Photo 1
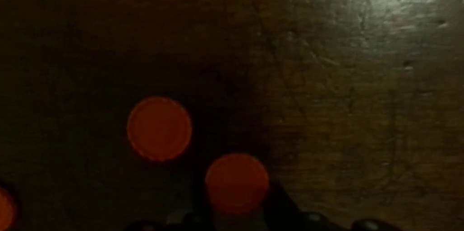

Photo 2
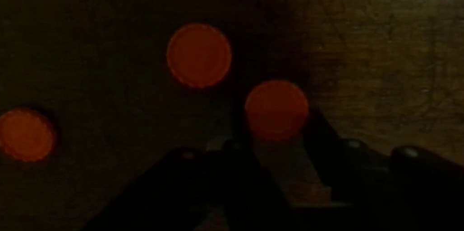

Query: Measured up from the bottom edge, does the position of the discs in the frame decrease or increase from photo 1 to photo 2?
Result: increase
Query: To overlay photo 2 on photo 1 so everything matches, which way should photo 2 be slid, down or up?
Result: down
